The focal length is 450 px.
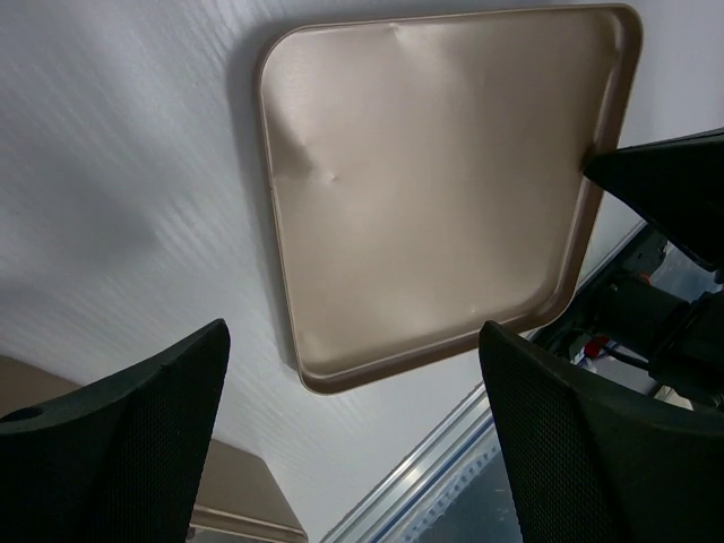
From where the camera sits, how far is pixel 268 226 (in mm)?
193

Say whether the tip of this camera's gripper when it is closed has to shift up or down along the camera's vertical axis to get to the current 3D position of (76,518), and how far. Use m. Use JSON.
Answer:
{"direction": "down", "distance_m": 0.020}

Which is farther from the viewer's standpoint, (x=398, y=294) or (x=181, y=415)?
(x=398, y=294)

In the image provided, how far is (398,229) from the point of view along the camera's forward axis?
0.772 feet

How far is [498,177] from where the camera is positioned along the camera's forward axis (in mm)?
249

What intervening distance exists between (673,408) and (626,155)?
200 millimetres

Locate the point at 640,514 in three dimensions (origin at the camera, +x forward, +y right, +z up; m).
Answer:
(0.067, 0.042, -0.037)

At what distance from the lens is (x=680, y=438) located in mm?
56

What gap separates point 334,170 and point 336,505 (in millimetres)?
257

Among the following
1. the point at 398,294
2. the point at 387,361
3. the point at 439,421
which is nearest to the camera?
the point at 398,294

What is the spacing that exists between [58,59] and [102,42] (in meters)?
0.01

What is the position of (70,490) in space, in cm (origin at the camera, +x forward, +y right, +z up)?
(6.5, -4.4, -3.2)

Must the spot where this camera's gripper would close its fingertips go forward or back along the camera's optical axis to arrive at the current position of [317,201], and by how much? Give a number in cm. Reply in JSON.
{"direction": "forward", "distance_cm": 5.2}

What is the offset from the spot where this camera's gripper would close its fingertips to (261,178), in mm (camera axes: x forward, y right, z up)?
(33, -38, 58)

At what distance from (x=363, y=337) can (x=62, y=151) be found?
173mm

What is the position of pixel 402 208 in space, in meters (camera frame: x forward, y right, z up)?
(0.230, 0.020, 0.034)

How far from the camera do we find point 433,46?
0.642ft

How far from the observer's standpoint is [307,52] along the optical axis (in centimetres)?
16.9

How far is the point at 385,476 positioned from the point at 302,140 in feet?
0.92

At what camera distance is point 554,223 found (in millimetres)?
285

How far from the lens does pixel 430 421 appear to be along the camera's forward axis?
1.169 feet

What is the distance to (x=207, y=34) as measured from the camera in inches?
5.86

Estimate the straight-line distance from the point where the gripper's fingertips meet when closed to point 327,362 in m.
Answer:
0.11

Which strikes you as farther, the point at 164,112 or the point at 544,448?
the point at 164,112

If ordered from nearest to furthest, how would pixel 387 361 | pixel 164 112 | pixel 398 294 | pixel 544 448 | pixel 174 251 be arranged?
pixel 544 448, pixel 164 112, pixel 174 251, pixel 398 294, pixel 387 361

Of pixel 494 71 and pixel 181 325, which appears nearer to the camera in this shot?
pixel 181 325
